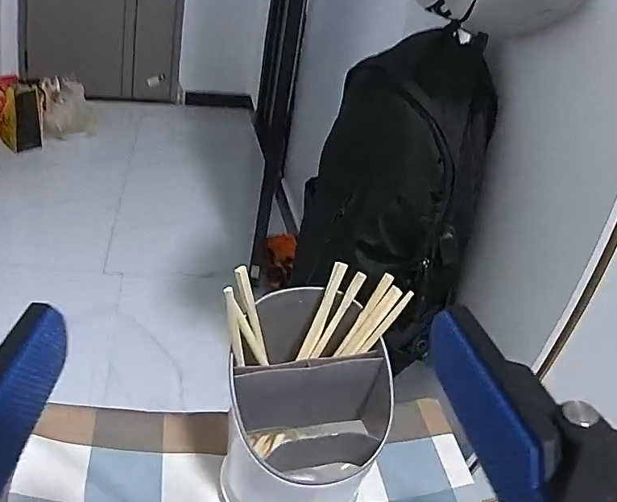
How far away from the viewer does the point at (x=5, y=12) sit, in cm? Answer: Roughly 188.2 centimeters.
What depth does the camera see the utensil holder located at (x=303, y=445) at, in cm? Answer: Roughly 31.4 centimeters.
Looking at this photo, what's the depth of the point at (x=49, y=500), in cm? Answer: Roughly 32.6 centimeters.
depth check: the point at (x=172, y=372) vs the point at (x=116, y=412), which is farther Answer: The point at (x=172, y=372).
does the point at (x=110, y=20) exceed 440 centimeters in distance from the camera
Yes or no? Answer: No.
